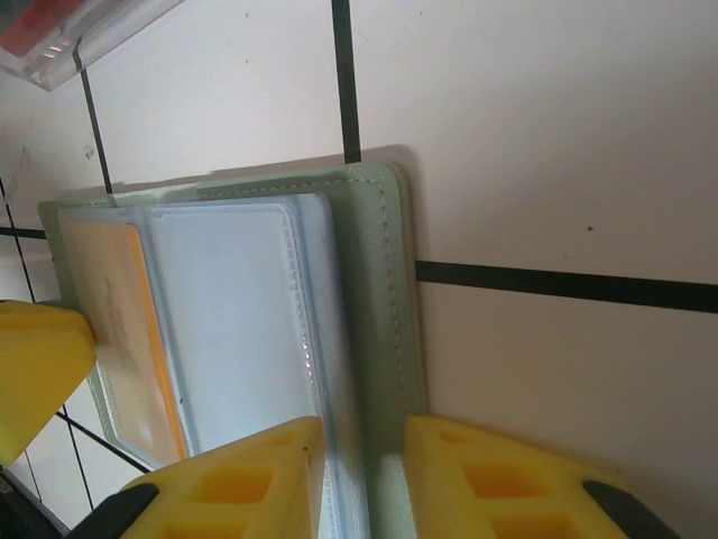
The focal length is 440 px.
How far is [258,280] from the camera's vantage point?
0.097 m

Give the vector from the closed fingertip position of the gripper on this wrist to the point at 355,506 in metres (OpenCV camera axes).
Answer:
(-0.003, 0.016, 0.003)

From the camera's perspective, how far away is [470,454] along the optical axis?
0.072 meters

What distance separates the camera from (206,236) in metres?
0.104

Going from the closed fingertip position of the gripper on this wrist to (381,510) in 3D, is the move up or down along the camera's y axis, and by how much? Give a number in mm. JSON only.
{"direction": "down", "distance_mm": 17}

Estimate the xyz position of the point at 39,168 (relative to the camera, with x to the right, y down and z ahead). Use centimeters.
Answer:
(-12.4, -4.1, 17.0)

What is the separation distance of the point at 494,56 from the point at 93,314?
6.26 inches

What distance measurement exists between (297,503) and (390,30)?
7.6 centimetres

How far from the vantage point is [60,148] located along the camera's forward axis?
0.156 m

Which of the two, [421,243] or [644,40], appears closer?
[644,40]

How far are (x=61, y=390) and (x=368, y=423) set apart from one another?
0.363 ft

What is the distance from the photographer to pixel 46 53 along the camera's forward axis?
13.1 cm

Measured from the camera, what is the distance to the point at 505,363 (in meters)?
0.077

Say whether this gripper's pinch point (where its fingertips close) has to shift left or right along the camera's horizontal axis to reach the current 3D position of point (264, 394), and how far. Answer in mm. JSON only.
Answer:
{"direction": "left", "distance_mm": 25}

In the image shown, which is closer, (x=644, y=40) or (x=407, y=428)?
(x=644, y=40)

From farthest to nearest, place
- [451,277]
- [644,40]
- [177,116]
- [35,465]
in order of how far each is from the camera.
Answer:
1. [35,465]
2. [177,116]
3. [451,277]
4. [644,40]

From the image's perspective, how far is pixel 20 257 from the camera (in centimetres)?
20.9

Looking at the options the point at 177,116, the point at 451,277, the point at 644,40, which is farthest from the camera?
the point at 177,116

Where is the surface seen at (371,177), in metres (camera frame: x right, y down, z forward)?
(0.002, -0.017, 0.080)

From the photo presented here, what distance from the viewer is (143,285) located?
13.0cm

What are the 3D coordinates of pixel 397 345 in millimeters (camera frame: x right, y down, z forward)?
(8, 14, 85)

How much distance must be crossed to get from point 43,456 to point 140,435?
17.6 cm

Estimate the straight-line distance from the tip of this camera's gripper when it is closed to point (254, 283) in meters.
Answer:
0.041

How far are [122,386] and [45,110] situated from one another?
10.3 cm

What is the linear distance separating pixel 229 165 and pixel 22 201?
141 millimetres

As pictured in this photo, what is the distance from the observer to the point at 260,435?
0.080 metres
